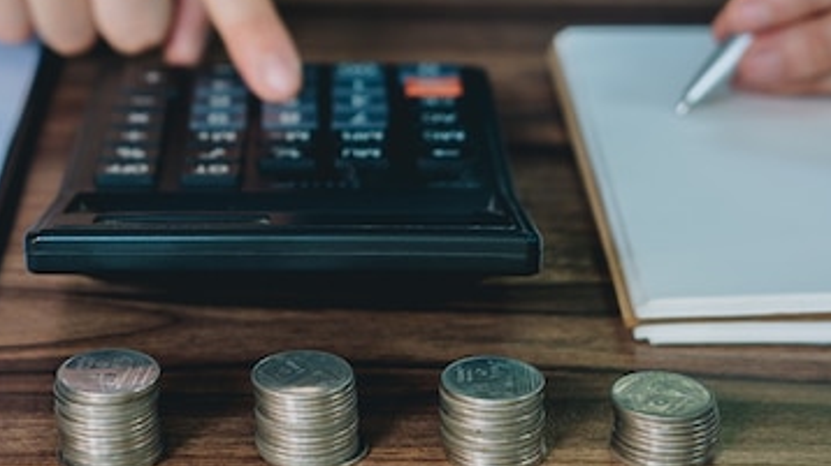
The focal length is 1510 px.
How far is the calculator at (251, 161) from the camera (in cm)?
46.1
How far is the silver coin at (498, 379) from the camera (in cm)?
36.5
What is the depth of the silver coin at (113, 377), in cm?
36.8
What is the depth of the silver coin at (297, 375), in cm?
36.9
